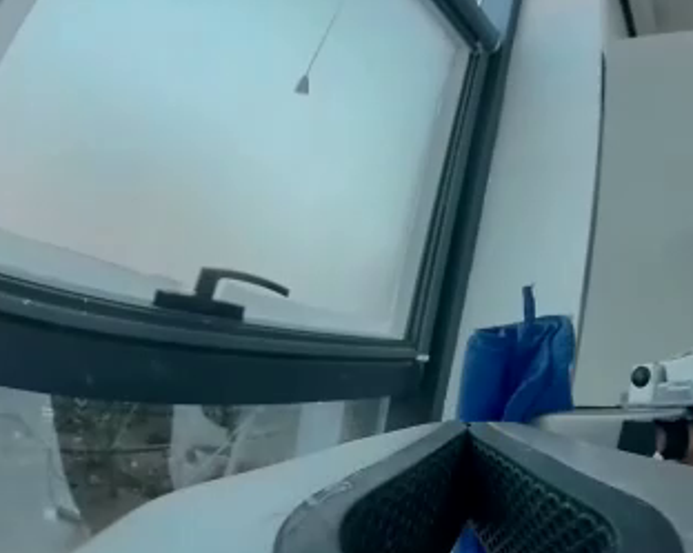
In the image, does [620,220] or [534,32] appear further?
[534,32]

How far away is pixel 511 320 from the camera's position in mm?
593

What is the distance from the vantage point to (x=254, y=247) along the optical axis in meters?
0.508

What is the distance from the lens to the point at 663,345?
1.249ft

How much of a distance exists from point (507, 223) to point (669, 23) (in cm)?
197.5

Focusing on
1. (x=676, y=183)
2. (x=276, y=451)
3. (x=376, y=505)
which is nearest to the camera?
(x=376, y=505)

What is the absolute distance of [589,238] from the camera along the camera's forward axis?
502 millimetres

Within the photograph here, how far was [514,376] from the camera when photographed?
0.516 ft

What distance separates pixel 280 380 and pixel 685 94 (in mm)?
907

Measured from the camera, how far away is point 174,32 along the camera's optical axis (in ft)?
1.293

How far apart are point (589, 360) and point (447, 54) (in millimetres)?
767

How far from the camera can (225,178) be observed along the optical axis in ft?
1.552

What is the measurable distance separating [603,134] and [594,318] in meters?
0.387

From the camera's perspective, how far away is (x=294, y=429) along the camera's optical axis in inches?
26.73

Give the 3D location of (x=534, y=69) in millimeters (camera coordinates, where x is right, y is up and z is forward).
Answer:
(434, 523, 653)

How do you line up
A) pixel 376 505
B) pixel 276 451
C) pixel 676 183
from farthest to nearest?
pixel 276 451 → pixel 676 183 → pixel 376 505

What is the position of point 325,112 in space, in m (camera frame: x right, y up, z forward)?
(-0.046, 0.274, 0.545)

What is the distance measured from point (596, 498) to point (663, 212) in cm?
62.7

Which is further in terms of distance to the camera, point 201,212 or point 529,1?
point 529,1

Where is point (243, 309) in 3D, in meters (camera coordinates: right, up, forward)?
(-0.141, -0.045, 0.476)

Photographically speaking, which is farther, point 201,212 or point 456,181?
point 456,181

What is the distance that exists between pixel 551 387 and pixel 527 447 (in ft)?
0.318

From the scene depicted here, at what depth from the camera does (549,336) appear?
16.0 centimetres
